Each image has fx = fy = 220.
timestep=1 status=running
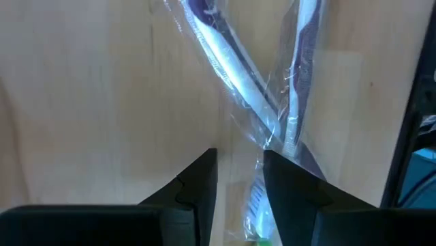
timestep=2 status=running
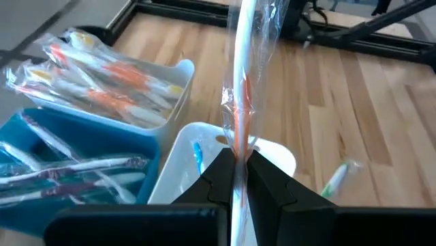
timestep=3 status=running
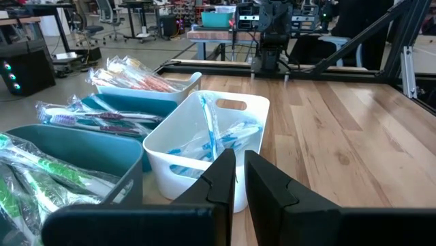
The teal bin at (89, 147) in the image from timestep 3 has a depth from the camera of 0.298 meters.
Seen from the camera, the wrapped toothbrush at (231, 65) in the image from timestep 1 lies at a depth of 0.095 meters.
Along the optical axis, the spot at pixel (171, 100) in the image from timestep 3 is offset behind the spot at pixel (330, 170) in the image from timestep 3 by 0.075 meters.
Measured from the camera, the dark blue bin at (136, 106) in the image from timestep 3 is 0.424 meters away.
